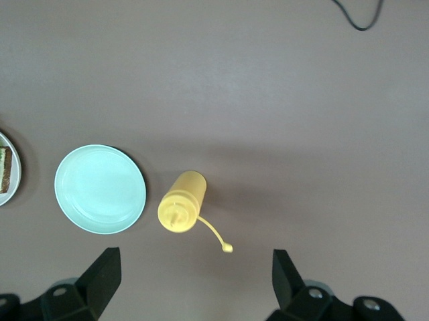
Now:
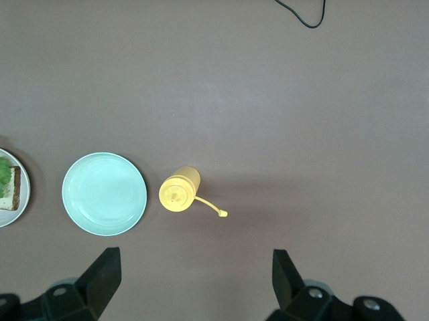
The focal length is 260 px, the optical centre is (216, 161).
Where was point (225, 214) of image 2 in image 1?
[230, 248]
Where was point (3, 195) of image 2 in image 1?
out of view
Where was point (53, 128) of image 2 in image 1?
[50, 109]
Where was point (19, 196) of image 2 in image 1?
[9, 179]
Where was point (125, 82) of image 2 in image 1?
[134, 68]
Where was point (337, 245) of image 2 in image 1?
[343, 274]
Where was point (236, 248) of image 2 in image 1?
[235, 263]
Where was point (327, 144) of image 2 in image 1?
[352, 167]
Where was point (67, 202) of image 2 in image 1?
[59, 193]
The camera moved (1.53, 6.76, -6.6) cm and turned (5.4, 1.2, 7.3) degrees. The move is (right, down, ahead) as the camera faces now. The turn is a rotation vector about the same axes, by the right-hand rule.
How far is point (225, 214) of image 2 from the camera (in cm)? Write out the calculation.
In image 1: (230, 248)
Lens distortion: small
Corrected for the turn = (230, 248) rotated by (-5.4, -1.2, -7.3) degrees = (238, 274)
Shift in y = 274 − 214 = 60 px
Pixels from centre = 274 − 161 = 113 px
Depth = (focal length × move down − pixels from centre × move ahead) ÷ shift = (260 × 6.76 − 113 × (-6.6)) ÷ 60 = (1757.6 − (-745.8)) ÷ 60 = 2503.4 ÷ 60 = 41.7 cm
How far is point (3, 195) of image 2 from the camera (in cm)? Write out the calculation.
In image 1: out of view, so can't triangulate
Estimated depth ≈ 61.1 cm
